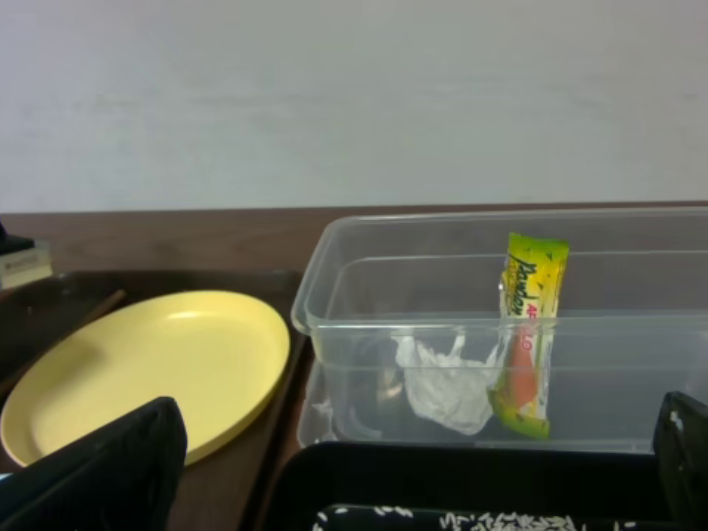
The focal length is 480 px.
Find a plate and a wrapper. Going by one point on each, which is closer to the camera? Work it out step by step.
Plate: at (151, 362), depth ≈ 36.8 cm
Wrapper: at (533, 332), depth ≈ 23.8 cm
Compare the depths: 23.8 < 36.8
Closer: wrapper
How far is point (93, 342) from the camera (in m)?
0.376
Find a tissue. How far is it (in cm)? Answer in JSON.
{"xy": [437, 382], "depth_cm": 26.2}
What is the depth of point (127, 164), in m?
0.615
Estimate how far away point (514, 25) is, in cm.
51.3
